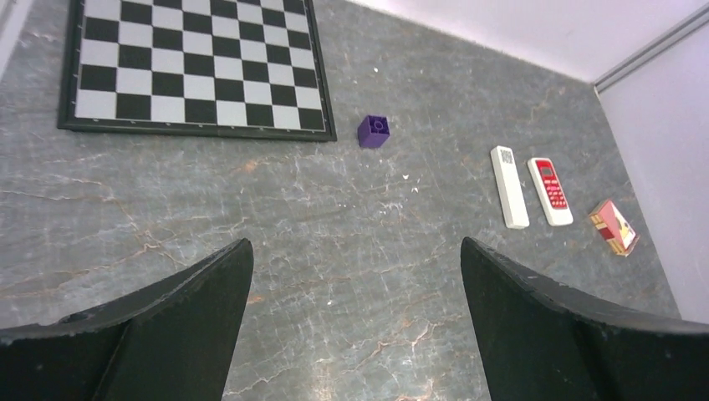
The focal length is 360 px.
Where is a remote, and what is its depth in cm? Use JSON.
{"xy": [503, 159], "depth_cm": 63.5}
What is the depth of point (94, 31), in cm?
42.6
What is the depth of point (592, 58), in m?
0.864
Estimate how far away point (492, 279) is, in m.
0.112
